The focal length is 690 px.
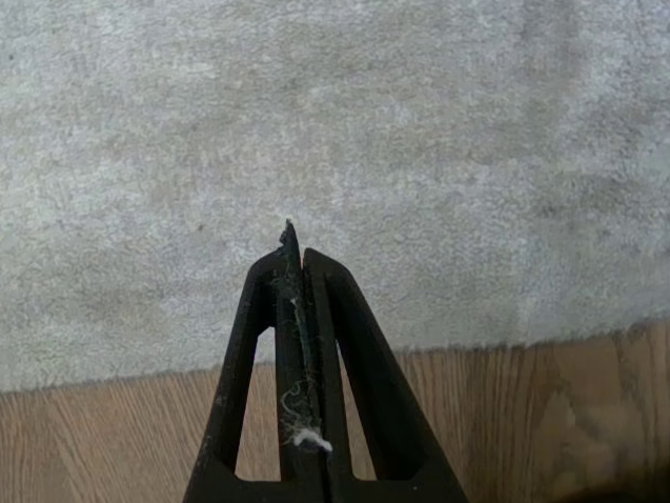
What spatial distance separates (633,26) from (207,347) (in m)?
0.336

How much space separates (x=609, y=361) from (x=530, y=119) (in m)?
0.201

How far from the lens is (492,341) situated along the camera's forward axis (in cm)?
48.8

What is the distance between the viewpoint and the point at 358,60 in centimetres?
43.1

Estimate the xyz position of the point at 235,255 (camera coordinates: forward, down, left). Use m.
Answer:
(0.466, 0.002, 0.070)

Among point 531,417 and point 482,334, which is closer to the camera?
point 482,334

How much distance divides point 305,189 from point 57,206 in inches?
6.62

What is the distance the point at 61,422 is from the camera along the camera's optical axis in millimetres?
511

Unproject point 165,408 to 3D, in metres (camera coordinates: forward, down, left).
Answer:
(0.512, 0.122, 0.132)

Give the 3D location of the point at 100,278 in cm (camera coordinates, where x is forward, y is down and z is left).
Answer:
(46.5, 1.8, 16.6)

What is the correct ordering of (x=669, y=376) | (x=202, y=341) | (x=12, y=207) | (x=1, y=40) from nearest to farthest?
(x=1, y=40) → (x=12, y=207) → (x=202, y=341) → (x=669, y=376)

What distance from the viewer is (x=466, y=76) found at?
0.440m

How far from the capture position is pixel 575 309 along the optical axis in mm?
484

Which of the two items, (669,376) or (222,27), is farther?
(669,376)

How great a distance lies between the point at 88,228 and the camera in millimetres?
452

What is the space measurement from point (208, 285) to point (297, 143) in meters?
0.115

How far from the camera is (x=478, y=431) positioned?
21.37 inches

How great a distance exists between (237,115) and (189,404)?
0.224 meters

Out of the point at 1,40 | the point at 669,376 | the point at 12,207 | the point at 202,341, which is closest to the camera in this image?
the point at 1,40

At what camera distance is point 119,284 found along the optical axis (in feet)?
1.534

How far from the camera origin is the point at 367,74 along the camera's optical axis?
435 millimetres

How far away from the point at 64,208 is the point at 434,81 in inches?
10.00

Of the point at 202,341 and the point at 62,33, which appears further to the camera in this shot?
the point at 202,341
